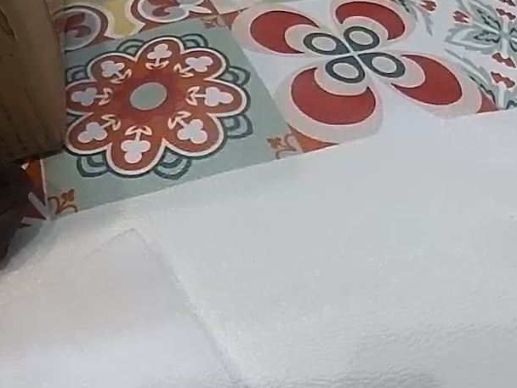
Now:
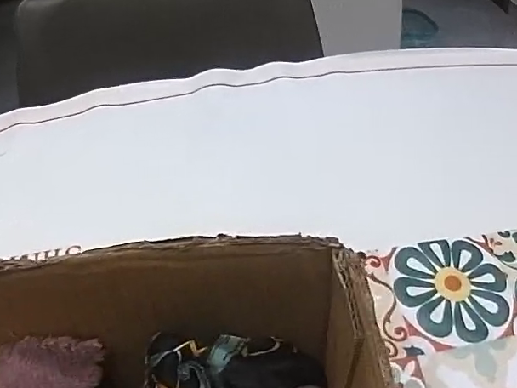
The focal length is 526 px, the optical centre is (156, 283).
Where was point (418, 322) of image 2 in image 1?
out of view
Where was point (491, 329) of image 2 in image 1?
out of view
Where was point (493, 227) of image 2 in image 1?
out of view
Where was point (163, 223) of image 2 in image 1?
out of view
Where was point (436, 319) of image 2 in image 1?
out of view
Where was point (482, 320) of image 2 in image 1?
out of view
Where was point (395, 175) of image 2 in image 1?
out of view
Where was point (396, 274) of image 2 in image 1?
out of view
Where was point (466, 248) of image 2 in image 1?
out of view
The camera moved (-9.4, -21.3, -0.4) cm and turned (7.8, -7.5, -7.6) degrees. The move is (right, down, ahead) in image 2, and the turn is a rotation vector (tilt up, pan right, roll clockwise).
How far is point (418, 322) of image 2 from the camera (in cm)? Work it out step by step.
Same point in image 1: out of view, so can't triangulate
Depth by eye: about 31.7 cm
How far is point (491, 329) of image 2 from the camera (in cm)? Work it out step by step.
Same point in image 1: out of view, so can't triangulate
Depth by eye: about 30.0 cm
